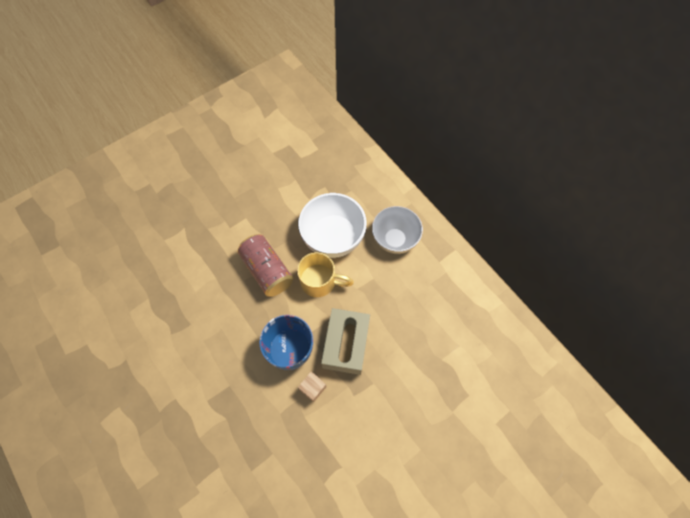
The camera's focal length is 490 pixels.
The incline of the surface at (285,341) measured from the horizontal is 0 degrees.
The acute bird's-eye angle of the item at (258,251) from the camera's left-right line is 55 degrees.
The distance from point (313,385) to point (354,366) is 8.3 cm.
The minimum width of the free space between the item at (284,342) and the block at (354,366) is 2.2 cm.
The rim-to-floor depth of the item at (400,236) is 4.8 cm.
